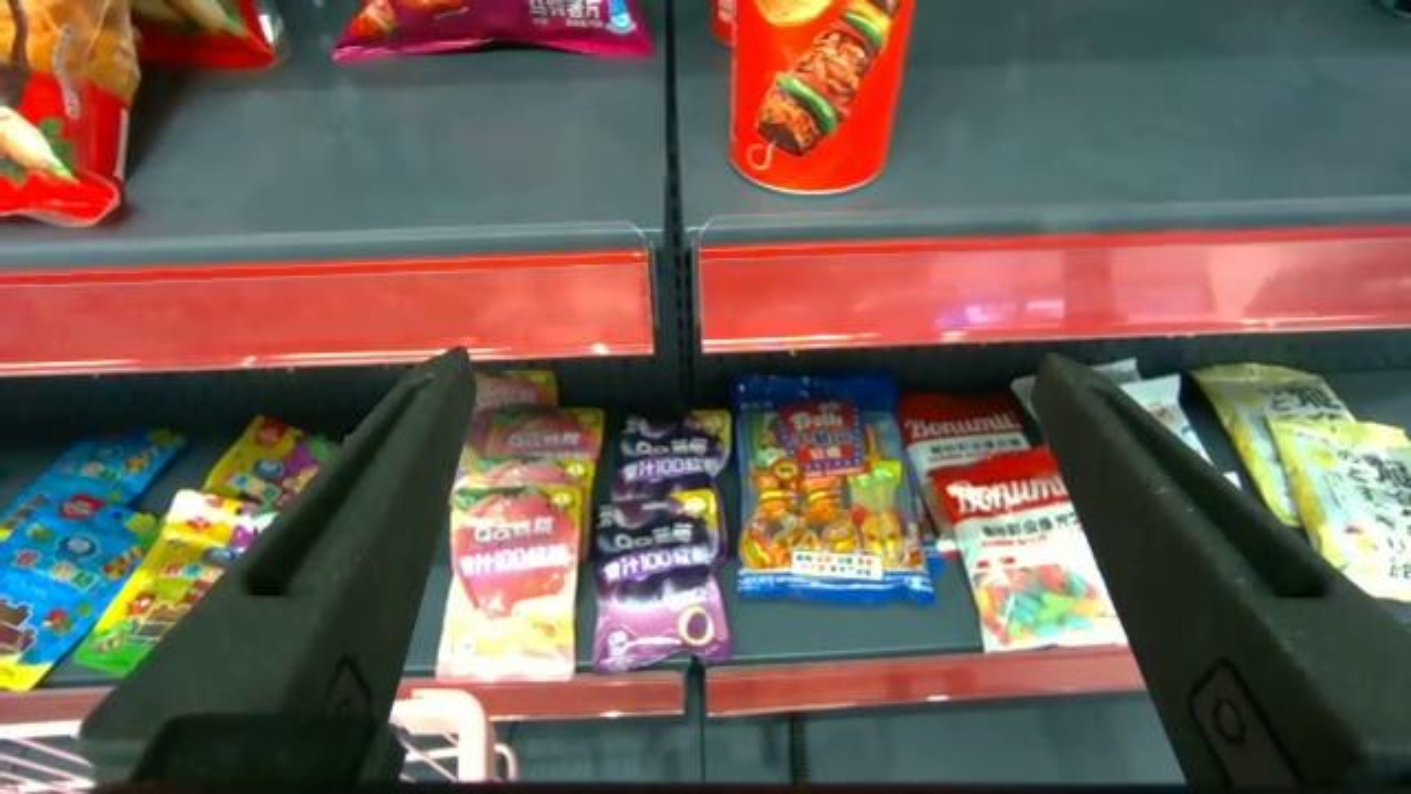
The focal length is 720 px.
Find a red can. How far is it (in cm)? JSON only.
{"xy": [821, 47], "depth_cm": 23.9}
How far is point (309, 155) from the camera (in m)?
0.306
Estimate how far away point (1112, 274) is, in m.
0.259
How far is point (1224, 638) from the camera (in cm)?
8.1
